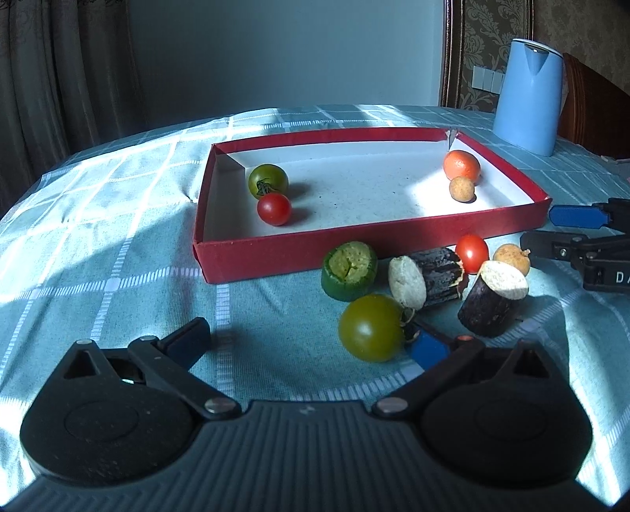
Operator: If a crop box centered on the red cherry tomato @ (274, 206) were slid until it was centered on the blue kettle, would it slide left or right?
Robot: right
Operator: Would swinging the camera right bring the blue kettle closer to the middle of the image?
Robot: yes
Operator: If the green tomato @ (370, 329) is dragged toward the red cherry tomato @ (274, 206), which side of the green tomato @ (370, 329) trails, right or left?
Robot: right
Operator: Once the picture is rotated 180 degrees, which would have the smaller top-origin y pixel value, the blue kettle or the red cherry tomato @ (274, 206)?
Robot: the red cherry tomato
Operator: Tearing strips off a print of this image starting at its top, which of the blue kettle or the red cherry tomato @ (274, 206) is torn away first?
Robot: the blue kettle
